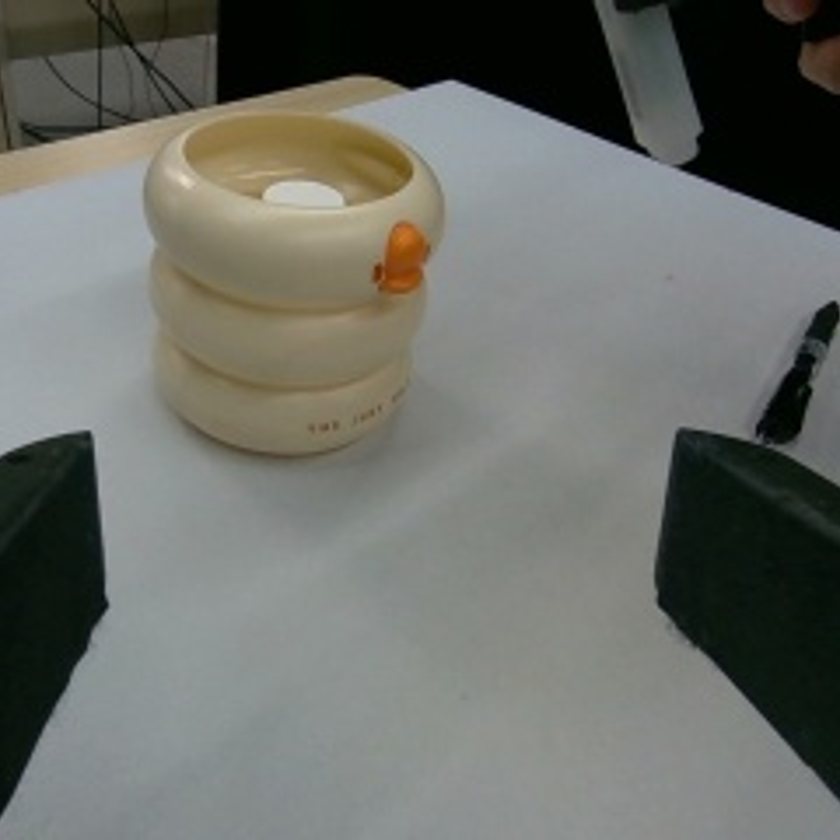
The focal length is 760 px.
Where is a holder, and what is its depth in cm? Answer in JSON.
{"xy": [295, 281], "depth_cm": 22.9}
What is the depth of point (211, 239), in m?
0.23
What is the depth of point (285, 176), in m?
0.29
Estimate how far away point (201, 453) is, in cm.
28.3
